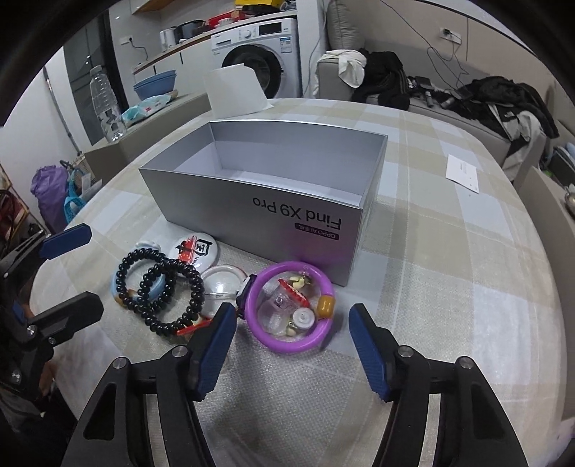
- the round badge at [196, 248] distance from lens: 160 mm
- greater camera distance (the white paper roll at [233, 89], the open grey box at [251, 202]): The white paper roll
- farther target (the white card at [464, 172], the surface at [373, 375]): The white card at [464, 172]
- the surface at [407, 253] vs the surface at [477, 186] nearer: The surface at [407, 253]
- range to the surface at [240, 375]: 106 mm
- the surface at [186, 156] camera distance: 190 mm
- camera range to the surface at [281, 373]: 106 mm
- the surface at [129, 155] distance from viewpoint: 365 mm
